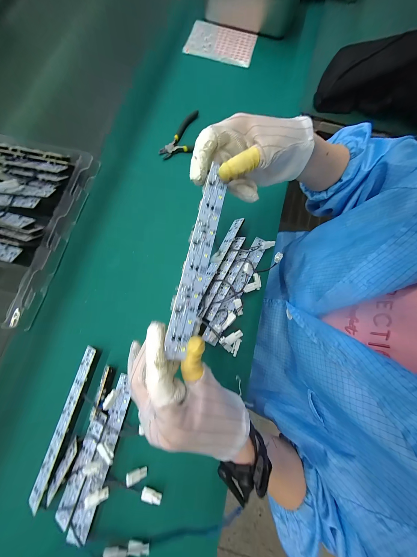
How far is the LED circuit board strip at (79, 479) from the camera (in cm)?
24.8
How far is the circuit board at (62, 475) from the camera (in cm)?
24.4
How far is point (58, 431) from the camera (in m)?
0.25
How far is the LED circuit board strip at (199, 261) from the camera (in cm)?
17.9
